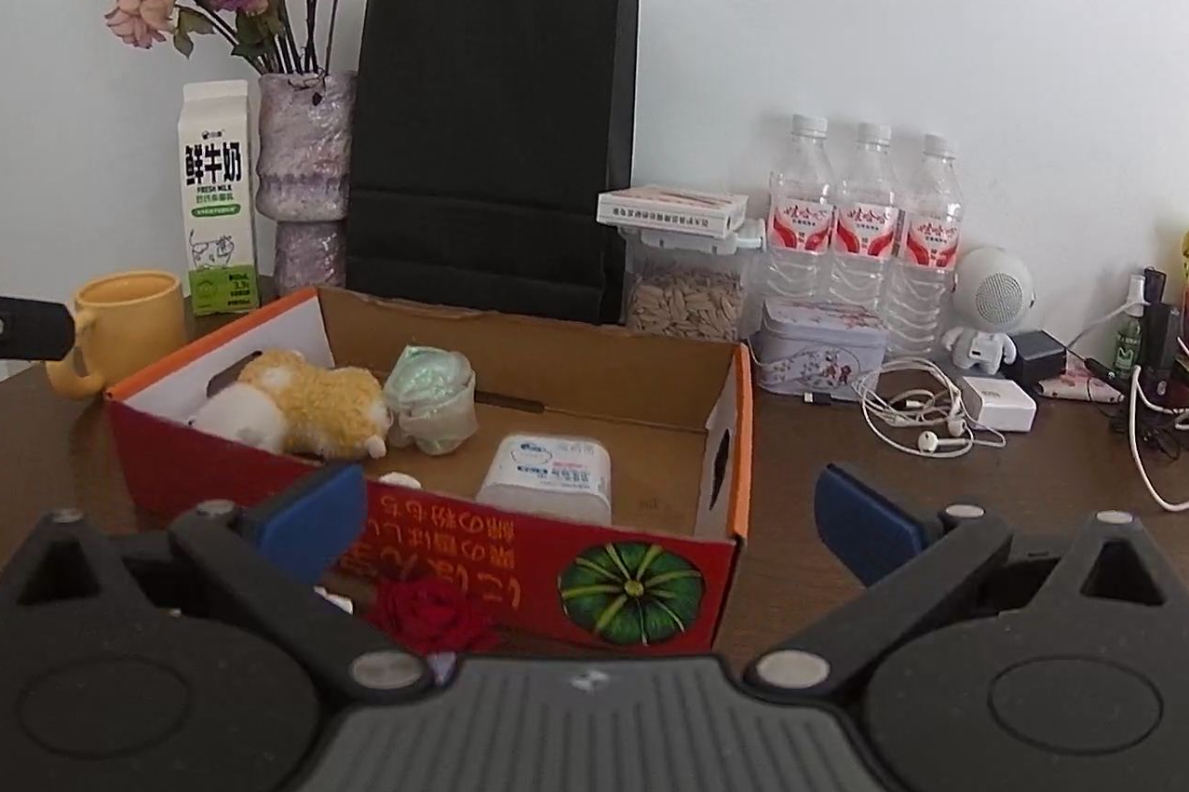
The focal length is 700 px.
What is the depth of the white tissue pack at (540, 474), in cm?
34.7
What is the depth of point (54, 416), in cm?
39.9
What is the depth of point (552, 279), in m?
0.60
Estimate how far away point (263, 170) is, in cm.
63.0
